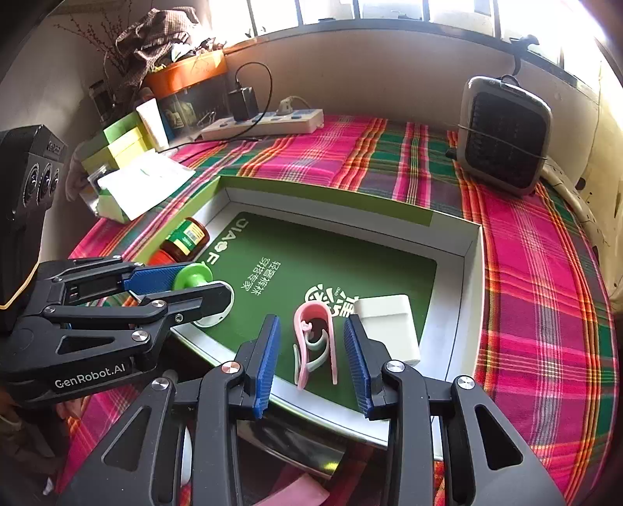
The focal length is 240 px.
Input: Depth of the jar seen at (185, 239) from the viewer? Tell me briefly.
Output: The range from the camera to the jar seen at (185, 239) is 0.177 m.
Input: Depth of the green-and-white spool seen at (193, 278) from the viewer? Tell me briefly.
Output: The range from the camera to the green-and-white spool seen at (193, 278) is 0.147 m.
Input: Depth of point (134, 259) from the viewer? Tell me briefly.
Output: The range from the camera to point (134, 259) is 0.160 m.
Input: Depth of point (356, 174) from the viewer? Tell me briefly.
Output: The range from the camera to point (356, 174) is 0.257 m.
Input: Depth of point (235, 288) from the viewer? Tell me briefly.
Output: The range from the camera to point (235, 288) is 0.173 m.
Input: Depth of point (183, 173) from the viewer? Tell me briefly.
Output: The range from the camera to point (183, 173) is 0.314 m.
